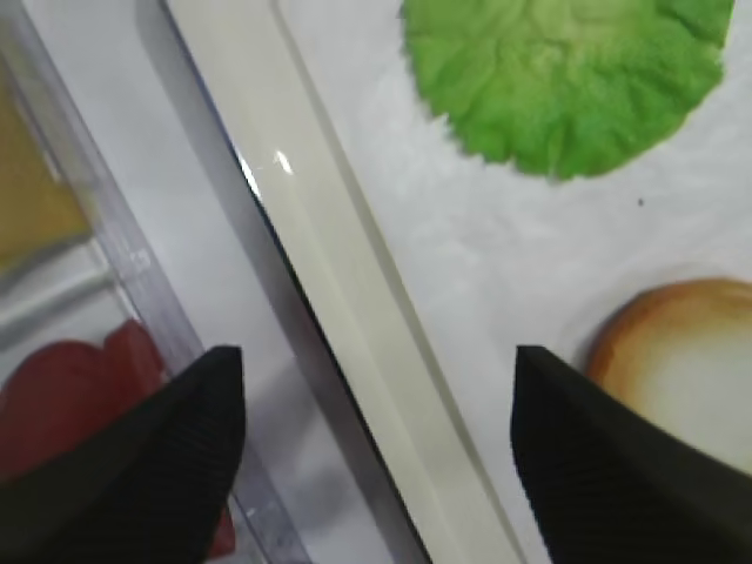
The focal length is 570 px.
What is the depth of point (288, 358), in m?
0.236
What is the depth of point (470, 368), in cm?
23.2
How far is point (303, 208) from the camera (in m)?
0.223
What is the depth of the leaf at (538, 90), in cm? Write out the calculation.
Actual size ≈ 10.6 cm
Endpoints: (417, 90), (712, 90)
Apparent size = 712 - 417 = 295 px
Distance = focal length * actual size / apparent size = 570 * 10.6 / 295 = 20.5 cm
